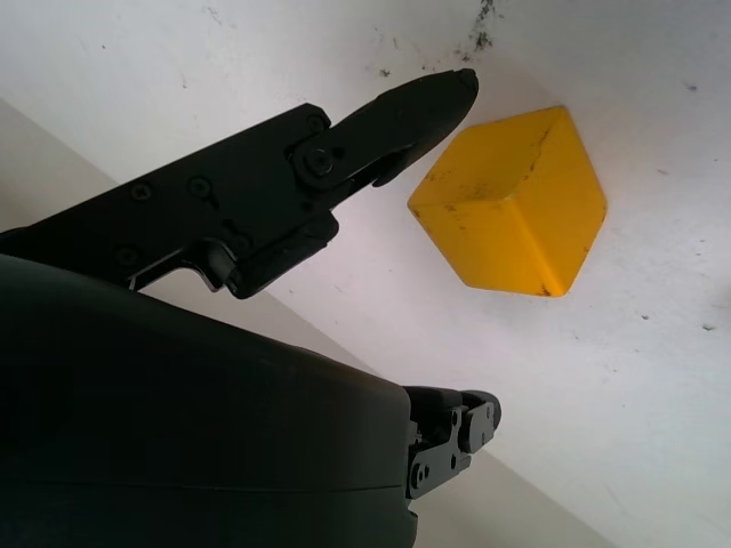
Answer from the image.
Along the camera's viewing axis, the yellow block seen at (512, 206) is 0.134 m out.
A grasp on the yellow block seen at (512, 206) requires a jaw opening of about 0.063 m.
